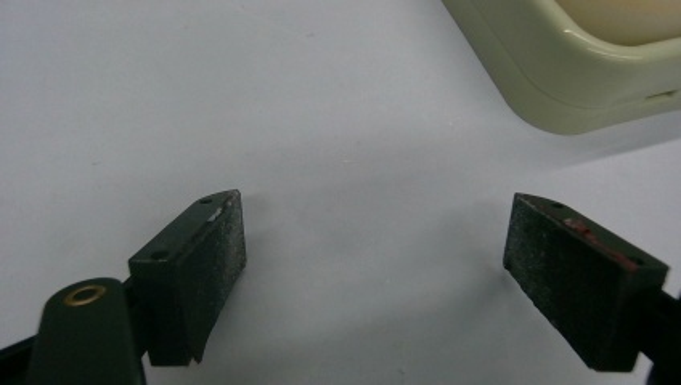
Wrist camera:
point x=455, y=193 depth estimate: 11.4 cm.
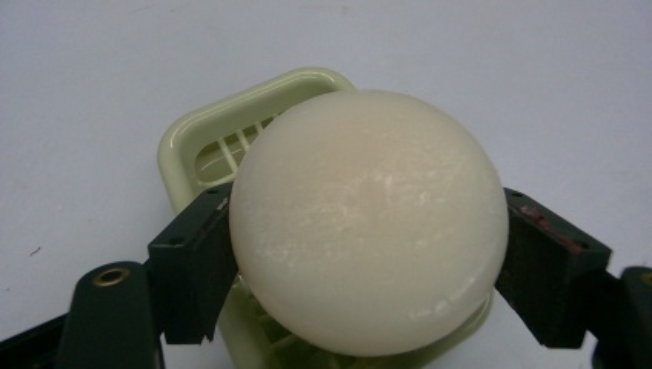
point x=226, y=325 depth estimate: 10.0 cm.
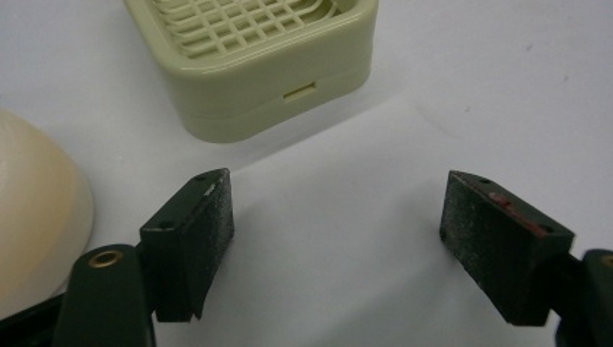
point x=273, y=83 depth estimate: 10.8 cm.
